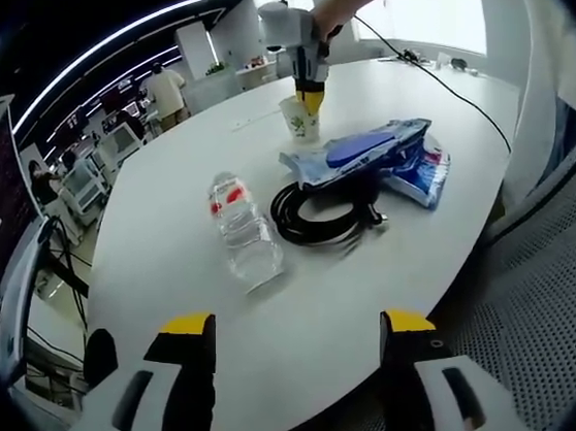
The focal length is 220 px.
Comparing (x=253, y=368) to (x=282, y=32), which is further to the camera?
(x=282, y=32)

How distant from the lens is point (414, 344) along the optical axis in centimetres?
7.4

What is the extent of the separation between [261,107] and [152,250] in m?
0.565

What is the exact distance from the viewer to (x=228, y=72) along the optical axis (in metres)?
1.446

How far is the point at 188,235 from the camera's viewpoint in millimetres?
287

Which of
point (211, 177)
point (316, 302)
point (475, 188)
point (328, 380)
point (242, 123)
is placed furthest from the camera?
point (242, 123)

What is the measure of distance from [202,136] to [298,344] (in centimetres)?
63.7

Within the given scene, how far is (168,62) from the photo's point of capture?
4020 mm

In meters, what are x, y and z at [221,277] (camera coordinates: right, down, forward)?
(-0.072, 0.067, 0.222)

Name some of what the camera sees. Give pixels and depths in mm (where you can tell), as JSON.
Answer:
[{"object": "thin cord", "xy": [440, 80]}, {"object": "white oval table", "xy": [166, 232], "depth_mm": 307}, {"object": "mesh chair", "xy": [558, 316]}, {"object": "standing person", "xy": [171, 93], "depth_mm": 2084}, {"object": "cup", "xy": [302, 120], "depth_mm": 352}]

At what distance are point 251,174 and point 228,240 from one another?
185mm

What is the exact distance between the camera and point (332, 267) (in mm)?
197

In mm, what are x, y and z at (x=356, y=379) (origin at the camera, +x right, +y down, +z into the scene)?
(49, 121, 121)

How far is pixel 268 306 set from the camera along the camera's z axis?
0.185 m

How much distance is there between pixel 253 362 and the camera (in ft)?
0.491

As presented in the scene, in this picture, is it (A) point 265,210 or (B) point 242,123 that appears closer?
(A) point 265,210

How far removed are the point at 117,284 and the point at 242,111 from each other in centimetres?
65.3

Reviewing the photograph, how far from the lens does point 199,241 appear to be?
27.1 centimetres
